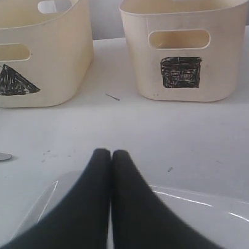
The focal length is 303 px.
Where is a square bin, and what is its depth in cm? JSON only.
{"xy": [222, 71], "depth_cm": 45.2}
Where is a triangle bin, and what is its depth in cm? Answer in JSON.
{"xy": [57, 76], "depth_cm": 51.9}
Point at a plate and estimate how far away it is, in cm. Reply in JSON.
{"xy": [235, 219], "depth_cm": 31.5}
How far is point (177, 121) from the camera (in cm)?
46.7
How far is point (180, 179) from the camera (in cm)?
37.1
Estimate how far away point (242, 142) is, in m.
0.409
